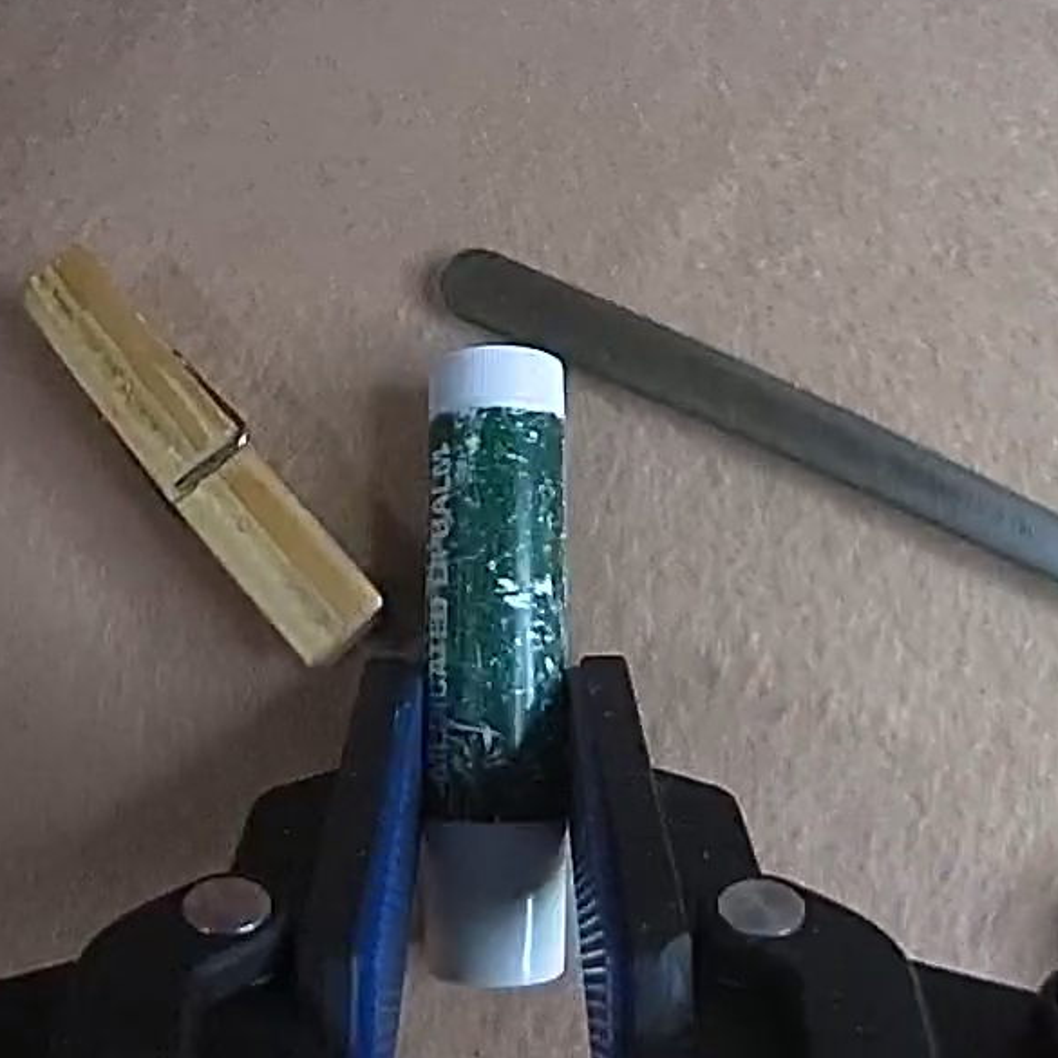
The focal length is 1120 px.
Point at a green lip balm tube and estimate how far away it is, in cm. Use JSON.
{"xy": [496, 579], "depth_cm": 11.3}
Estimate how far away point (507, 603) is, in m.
0.112
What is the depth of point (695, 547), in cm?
13.2
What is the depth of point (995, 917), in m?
0.118
